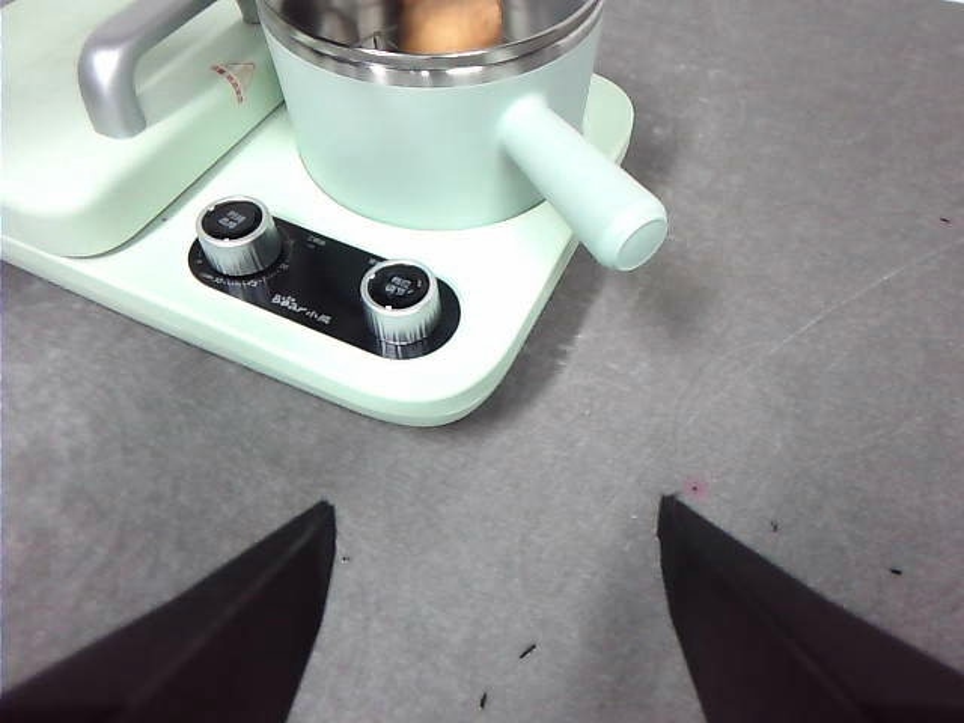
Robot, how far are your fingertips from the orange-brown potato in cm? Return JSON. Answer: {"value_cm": 25.7}
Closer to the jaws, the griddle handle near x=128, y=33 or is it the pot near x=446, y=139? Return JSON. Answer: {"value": "pot"}
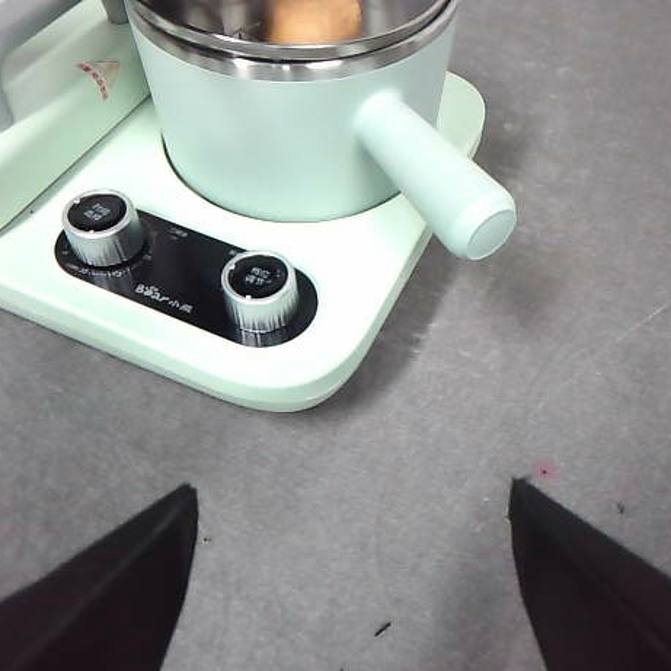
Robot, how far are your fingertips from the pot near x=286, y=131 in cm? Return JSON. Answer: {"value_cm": 21.1}
